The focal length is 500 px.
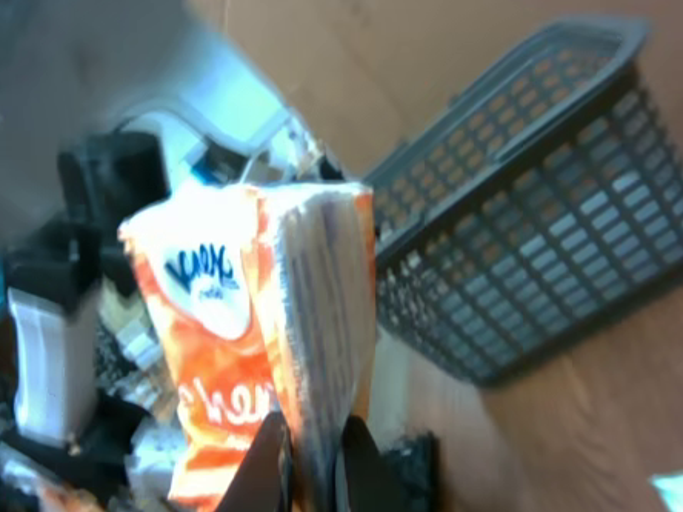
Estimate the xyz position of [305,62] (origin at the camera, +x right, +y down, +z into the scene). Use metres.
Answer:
(-0.060, -0.318, 0.816)

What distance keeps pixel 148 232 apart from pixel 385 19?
31.03 inches

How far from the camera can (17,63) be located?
356.9cm

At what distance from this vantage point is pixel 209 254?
8.9cm

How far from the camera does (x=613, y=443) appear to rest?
0.500 meters

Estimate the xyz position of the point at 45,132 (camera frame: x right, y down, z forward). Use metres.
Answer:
(-2.286, -0.949, 3.736)

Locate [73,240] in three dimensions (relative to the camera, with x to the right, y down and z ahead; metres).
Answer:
(-0.202, -0.012, 0.366)

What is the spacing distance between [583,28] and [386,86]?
1.060ft

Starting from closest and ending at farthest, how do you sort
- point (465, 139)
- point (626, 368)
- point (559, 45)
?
point (626, 368) → point (559, 45) → point (465, 139)

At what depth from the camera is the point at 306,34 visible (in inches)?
31.40

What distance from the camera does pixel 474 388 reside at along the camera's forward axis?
0.692m

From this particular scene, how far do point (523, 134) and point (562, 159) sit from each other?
0.183 feet

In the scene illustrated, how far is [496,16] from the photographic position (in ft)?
2.556

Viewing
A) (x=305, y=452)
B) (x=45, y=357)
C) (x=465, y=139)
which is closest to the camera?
(x=305, y=452)

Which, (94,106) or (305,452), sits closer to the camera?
(305,452)

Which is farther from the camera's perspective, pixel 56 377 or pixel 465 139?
pixel 465 139

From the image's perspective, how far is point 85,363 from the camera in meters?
0.445

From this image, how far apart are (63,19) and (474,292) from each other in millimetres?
4037

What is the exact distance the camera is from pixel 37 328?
39.9 centimetres

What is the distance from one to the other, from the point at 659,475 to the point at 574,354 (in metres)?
0.180

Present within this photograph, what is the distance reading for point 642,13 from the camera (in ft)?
2.513

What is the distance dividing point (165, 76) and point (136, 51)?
0.876ft

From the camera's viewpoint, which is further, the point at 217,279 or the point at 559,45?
the point at 559,45
